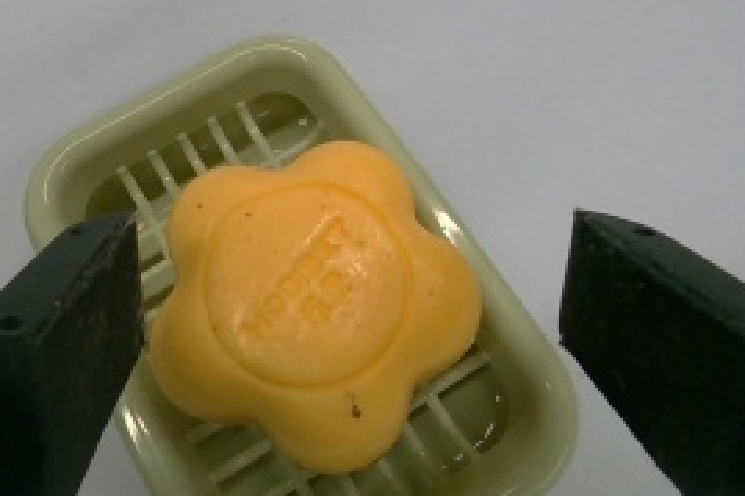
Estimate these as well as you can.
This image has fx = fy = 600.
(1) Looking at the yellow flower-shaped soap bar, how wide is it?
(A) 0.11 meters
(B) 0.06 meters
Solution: B
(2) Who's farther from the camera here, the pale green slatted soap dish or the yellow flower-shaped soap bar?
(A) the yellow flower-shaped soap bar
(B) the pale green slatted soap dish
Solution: B
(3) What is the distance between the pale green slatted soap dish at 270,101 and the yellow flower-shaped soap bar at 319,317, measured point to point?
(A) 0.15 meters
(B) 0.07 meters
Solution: B
